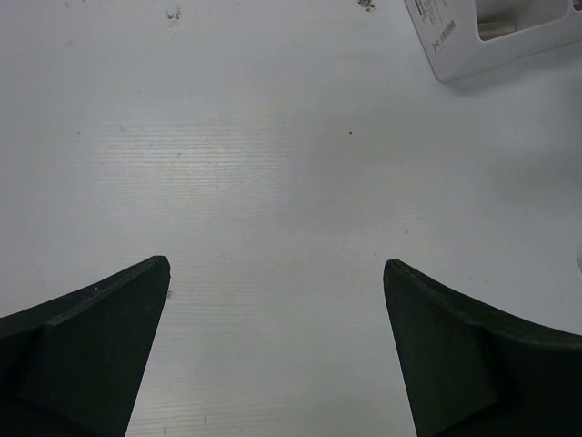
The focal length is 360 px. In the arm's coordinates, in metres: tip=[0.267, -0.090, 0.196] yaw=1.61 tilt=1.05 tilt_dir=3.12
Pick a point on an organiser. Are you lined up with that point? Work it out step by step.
Organiser: at (473, 42)
Spot straight below the gripper: (259, 273)
Gap right in the picture ≈ 0.177 m
Gap up in the picture ≈ 0.196 m
Picture right, in the arm's axes = (cos(yaw), sin(yaw)) = (cos(1.61), sin(1.61)) = (-0.039, 0.999)
Picture up, in the arm's axes = (-sin(yaw), cos(yaw)) = (-0.999, -0.039)
Move = gap right × picture right + gap up × picture up = 0.177 × (-0.039, 0.999) + 0.196 × (-0.999, -0.039) = (-0.203, 0.169) m
New position = tip + move = (0.267, -0.090) + (-0.203, 0.169) = (0.064, 0.079) m
Length of the move = √((-0.203)² + 0.169²) = 0.264 m
Lined up (within 0.02 m)? 0.264 ≥ 0.02, so no
